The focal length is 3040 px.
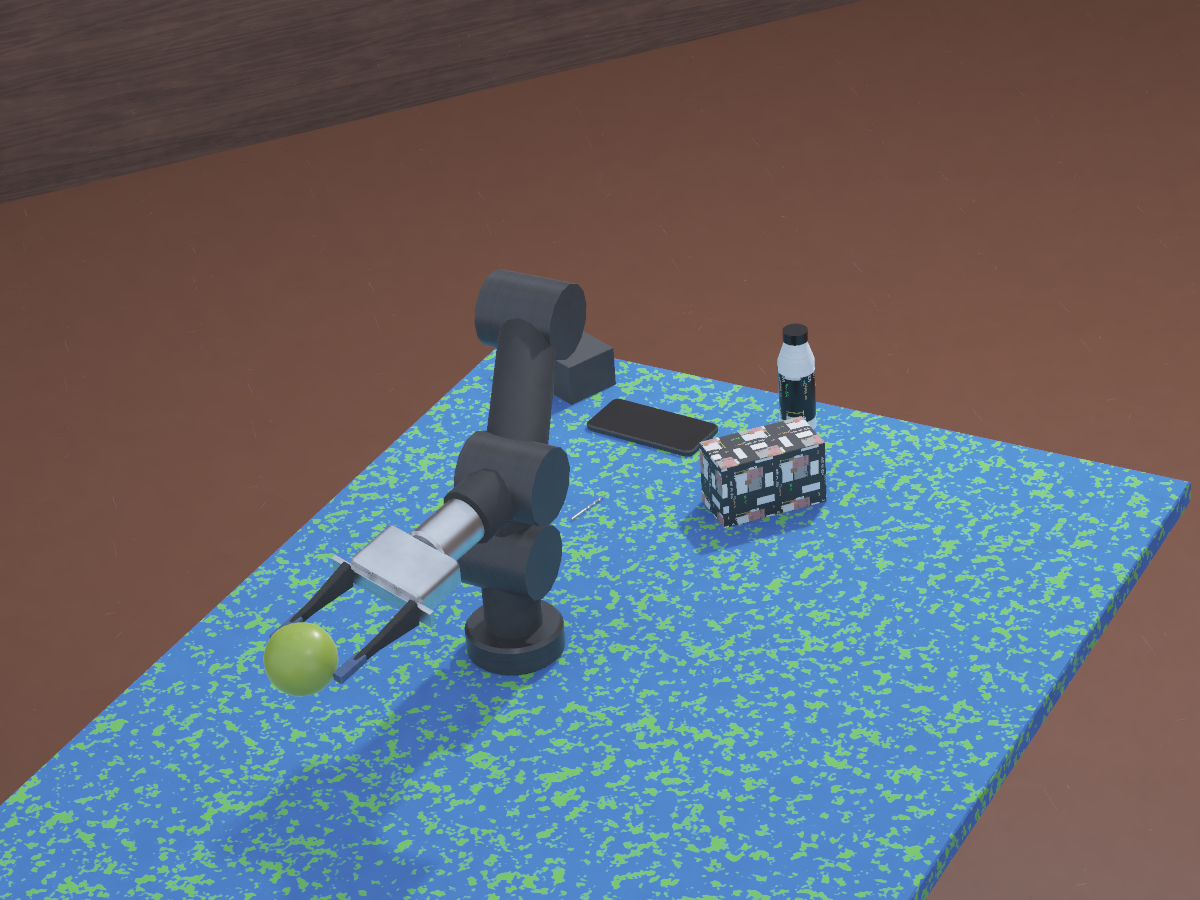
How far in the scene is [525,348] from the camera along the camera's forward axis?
10.163 ft

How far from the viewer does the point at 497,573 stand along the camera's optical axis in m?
3.184

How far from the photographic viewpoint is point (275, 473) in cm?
489.4

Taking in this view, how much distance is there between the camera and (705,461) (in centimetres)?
346.5

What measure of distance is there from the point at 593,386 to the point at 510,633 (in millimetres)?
568

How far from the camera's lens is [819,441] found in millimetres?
3455

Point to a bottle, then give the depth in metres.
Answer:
[796, 376], 3.583 metres

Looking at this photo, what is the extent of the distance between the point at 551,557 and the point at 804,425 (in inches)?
16.48

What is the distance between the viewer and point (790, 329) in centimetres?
357.6

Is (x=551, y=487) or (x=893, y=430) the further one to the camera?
(x=893, y=430)

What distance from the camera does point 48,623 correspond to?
456.8 centimetres

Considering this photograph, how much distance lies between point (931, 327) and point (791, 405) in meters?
1.604

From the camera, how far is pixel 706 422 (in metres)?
3.645

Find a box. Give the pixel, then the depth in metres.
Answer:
[763,471], 3.441 metres

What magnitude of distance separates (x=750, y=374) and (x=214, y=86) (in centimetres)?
139.0

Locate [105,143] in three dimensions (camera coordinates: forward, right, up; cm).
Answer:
(581.9, -94.6, 58.6)

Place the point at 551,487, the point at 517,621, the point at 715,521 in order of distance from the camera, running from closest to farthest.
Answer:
the point at 551,487, the point at 517,621, the point at 715,521

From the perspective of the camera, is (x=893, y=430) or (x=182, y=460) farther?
(x=182, y=460)

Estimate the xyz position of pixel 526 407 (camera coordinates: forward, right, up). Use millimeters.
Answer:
(3060, -74, 43)
